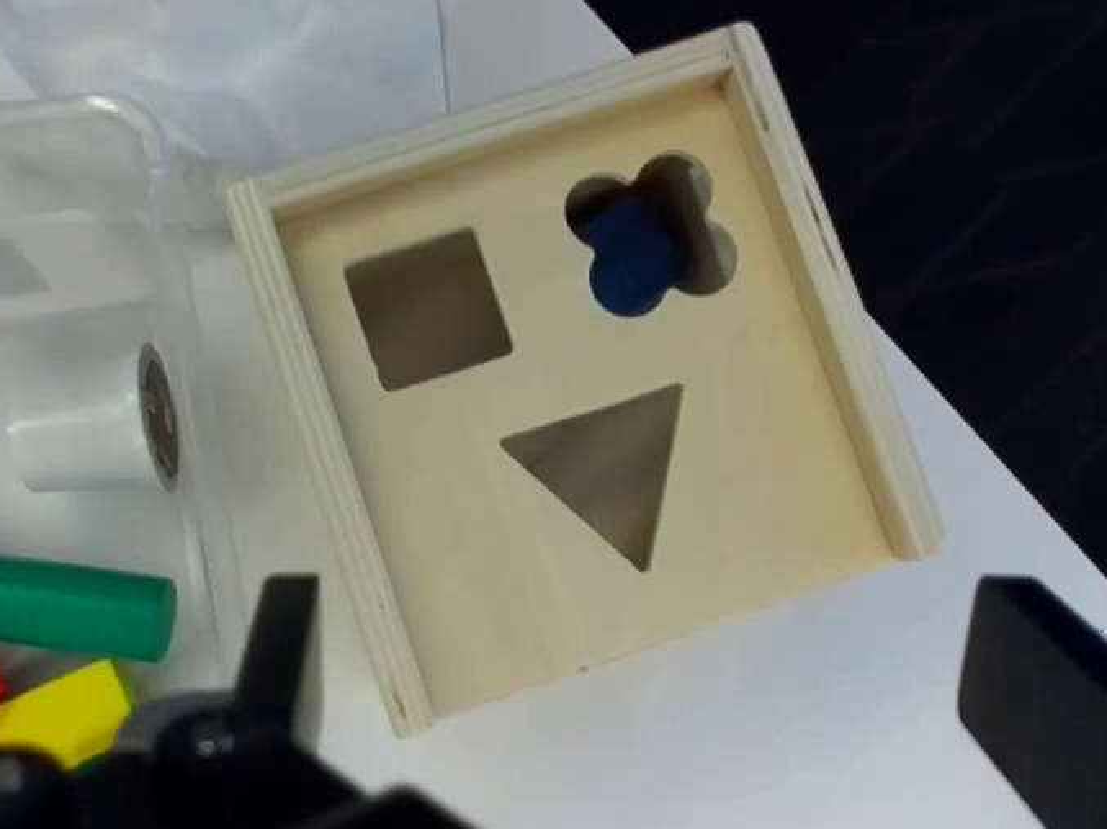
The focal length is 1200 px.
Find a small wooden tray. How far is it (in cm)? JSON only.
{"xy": [605, 478], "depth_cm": 29.8}
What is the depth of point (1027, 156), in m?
1.22
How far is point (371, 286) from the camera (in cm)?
29.7
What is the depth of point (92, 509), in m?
0.41
